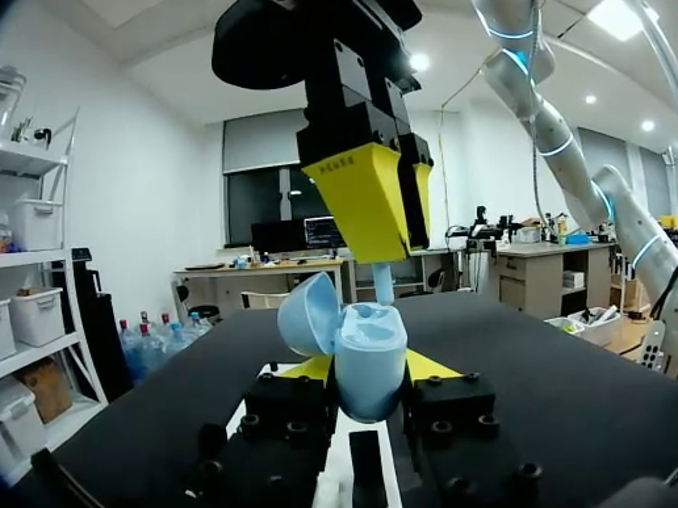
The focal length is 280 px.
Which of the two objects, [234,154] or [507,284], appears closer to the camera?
[507,284]

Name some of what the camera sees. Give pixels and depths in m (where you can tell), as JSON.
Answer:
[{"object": "pale earbud", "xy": [384, 278], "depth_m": 0.102}, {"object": "earbud case", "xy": [371, 361], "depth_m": 0.081}, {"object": "open lid", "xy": [305, 313]}]

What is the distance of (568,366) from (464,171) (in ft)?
9.66

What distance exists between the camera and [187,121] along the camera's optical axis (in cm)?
254.9

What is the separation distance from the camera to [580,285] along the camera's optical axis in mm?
1505

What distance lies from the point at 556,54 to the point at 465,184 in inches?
69.71

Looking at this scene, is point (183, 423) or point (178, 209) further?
point (178, 209)

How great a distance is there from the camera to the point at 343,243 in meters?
2.72

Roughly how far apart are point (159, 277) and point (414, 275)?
242.7 centimetres

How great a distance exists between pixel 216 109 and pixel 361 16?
10.582ft

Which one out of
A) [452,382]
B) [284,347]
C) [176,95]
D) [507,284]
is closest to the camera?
[452,382]

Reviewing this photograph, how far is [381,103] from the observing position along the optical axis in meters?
0.11

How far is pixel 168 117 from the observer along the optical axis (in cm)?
220.9

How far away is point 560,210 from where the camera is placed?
8.455 feet

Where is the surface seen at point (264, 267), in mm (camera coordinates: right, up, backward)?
(-623, -111, -2262)

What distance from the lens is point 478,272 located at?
2354mm

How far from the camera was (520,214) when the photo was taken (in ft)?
8.42

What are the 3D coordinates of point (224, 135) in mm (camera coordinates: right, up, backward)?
(-1445, 1426, -2976)
